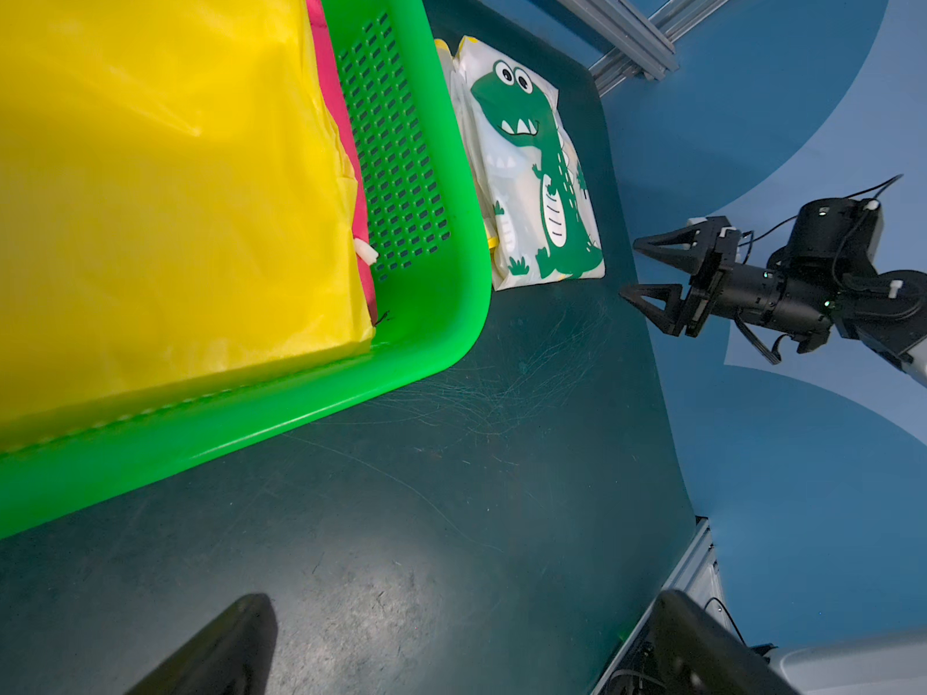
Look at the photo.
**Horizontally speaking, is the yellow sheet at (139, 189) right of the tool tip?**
no

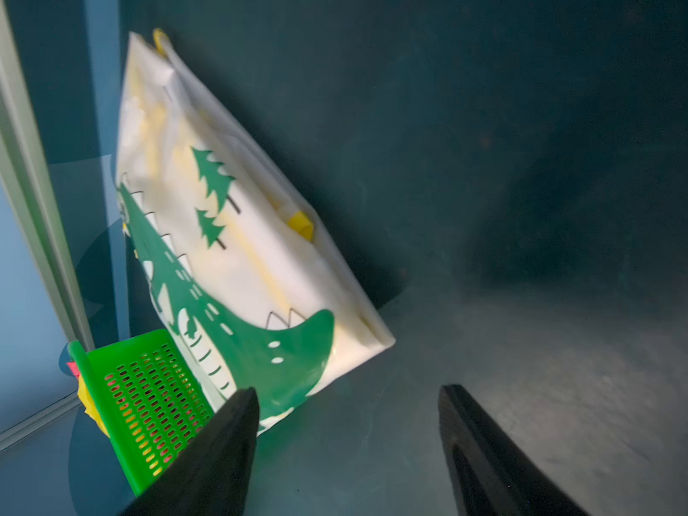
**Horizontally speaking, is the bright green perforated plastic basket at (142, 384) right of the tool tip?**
no

